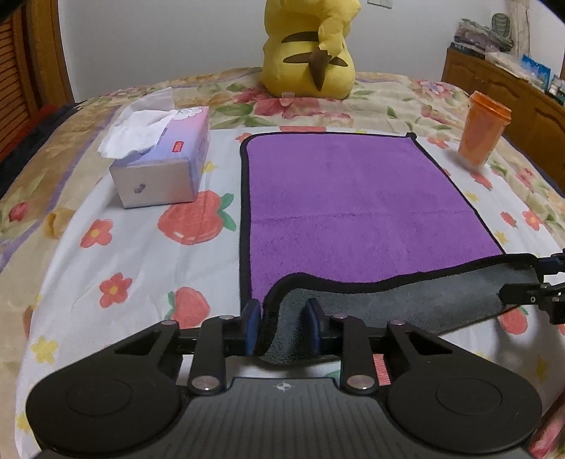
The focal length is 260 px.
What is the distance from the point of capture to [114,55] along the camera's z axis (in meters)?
1.006

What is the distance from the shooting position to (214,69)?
125.9 cm

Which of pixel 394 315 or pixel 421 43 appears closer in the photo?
pixel 394 315

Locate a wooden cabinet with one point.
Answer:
[494,88]

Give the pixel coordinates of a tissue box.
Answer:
(166, 161)

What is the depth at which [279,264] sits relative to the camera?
8.38 inches

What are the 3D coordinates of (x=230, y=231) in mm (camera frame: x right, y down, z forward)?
(-50, -12, 238)

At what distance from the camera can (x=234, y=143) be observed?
35.7 cm

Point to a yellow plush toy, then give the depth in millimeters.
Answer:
(310, 53), 471 millimeters

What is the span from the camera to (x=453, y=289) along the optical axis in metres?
0.187

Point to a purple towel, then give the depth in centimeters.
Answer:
(353, 197), 27.7 centimeters

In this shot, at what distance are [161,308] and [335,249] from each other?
153 millimetres

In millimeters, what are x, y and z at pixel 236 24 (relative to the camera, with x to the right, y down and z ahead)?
(-273, -1228, 1067)

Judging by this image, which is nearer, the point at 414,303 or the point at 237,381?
the point at 237,381

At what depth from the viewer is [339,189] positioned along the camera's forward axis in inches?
11.20

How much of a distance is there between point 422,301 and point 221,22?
1.611m

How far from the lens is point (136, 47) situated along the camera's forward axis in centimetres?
101.8

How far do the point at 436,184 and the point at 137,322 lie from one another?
1.230 feet

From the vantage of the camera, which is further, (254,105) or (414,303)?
(254,105)

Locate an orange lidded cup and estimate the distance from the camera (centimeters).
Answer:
[481,131], 31.0 centimeters

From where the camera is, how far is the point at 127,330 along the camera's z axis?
0.165 metres

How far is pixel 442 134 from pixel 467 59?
1394 mm
